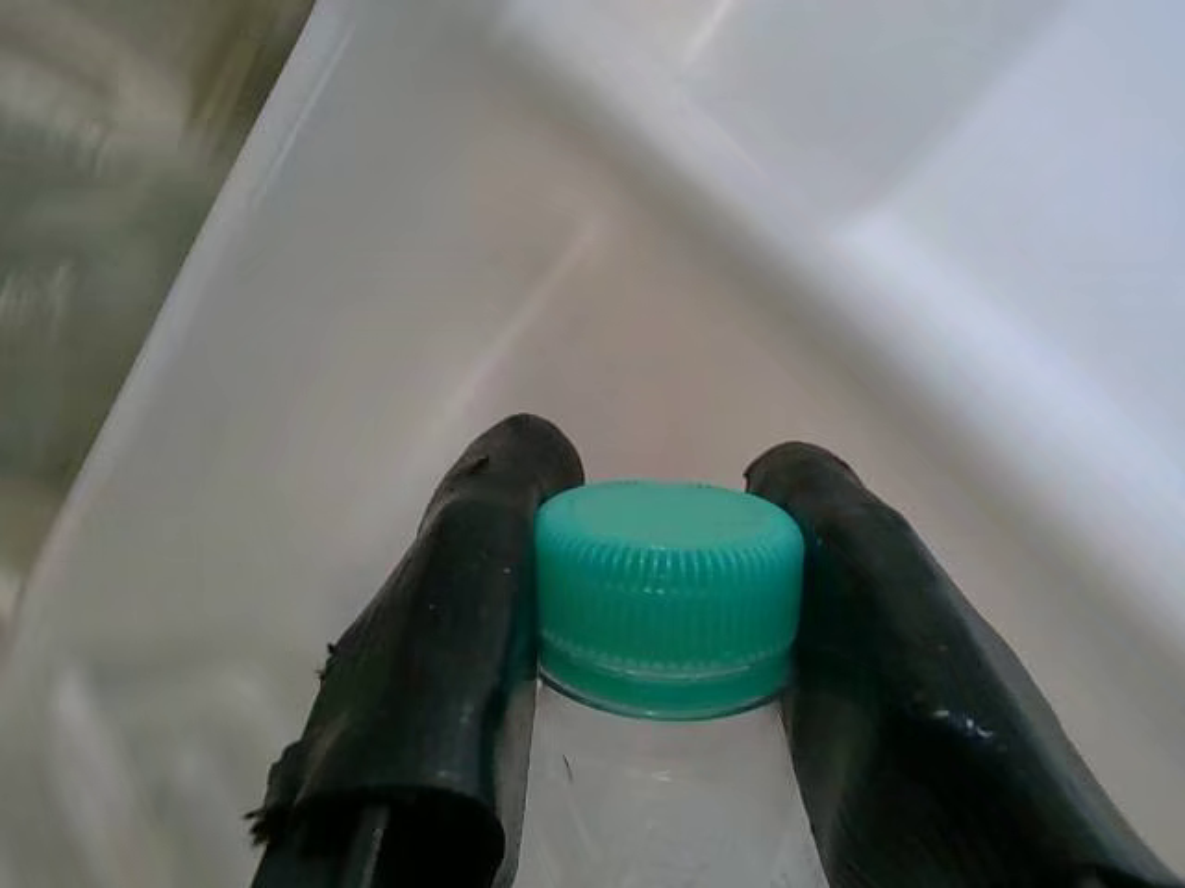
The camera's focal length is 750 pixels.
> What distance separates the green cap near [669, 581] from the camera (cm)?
The green cap near [669, 581] sits about 7 centimetres away.
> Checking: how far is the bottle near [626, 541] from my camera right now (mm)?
Around 71 millimetres.
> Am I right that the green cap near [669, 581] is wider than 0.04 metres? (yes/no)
no
